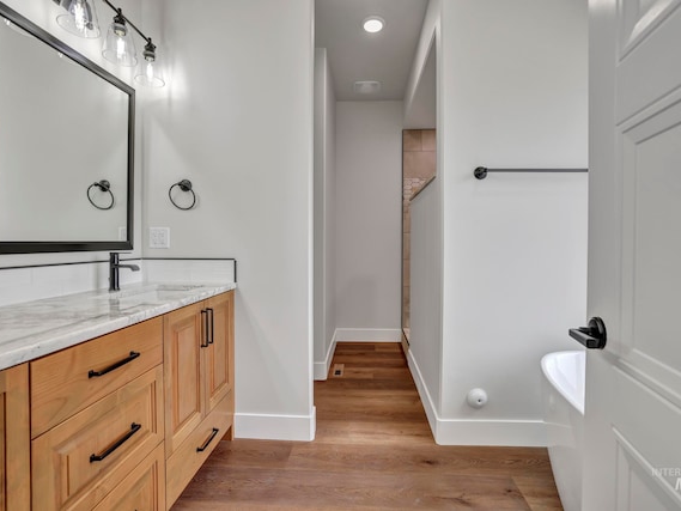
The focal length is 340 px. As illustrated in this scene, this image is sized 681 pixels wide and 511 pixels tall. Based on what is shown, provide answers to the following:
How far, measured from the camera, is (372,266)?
12.3 feet

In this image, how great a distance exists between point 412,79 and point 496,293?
6.98ft

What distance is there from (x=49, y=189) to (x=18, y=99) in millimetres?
320

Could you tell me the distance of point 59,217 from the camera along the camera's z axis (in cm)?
145

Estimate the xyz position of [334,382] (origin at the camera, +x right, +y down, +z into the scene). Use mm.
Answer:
(-41, 986, 2682)

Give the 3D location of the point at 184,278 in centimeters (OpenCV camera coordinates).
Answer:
(-85, 12, 193)

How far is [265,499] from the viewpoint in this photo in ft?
4.86

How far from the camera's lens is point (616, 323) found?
2.32 ft

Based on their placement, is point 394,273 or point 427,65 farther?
point 394,273

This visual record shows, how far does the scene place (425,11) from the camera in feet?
7.53

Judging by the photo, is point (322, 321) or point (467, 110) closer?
point (467, 110)

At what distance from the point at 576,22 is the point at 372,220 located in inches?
92.0

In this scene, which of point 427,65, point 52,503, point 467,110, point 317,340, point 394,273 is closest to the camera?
point 52,503

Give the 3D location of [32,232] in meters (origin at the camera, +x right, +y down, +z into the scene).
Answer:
(-1.14, -0.08, 1.34)

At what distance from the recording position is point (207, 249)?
1930mm

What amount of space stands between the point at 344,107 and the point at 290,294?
259 centimetres

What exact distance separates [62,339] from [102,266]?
0.97 m

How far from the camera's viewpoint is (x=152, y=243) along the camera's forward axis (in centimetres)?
195

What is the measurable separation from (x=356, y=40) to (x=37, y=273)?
2.49 m

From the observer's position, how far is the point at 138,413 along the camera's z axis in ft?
3.60

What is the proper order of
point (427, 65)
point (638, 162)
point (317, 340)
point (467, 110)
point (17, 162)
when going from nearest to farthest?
point (638, 162) < point (17, 162) < point (467, 110) < point (427, 65) < point (317, 340)

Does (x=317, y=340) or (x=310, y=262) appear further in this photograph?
(x=317, y=340)

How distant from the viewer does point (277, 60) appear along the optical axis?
1.89 meters
